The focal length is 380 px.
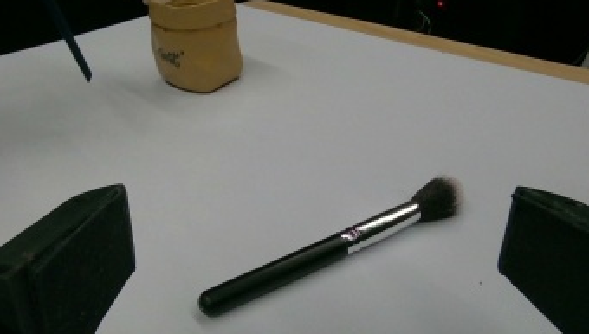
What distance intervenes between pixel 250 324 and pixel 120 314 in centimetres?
6.1

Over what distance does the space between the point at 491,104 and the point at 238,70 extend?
222 mm

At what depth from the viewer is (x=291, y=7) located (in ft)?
2.05

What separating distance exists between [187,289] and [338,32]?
378 millimetres

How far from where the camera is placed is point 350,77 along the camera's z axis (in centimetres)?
36.2

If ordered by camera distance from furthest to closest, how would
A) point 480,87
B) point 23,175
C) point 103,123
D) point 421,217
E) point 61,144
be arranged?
point 480,87, point 103,123, point 61,144, point 23,175, point 421,217

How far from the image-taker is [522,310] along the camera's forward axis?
6.47 inches

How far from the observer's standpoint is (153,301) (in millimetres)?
173

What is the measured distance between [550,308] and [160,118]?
0.967 ft

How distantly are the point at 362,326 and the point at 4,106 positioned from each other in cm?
36.4

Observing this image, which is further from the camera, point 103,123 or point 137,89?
point 137,89

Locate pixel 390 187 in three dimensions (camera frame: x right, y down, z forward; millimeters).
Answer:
(59, 13, 233)

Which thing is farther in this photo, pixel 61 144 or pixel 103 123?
pixel 103 123

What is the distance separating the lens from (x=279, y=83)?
35.6 centimetres

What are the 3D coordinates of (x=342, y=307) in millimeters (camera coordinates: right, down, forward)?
(21, 63, 168)

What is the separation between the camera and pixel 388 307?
0.17 m

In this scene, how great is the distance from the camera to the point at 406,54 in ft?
1.32

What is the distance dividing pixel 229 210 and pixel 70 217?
15.3 centimetres

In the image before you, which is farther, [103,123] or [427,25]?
[427,25]

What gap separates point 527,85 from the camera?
337 mm

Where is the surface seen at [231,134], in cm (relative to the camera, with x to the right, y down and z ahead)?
(-4.9, -2.5, 28.9)

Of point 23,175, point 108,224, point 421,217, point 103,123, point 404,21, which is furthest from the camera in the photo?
point 404,21

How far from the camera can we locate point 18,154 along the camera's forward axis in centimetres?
27.4
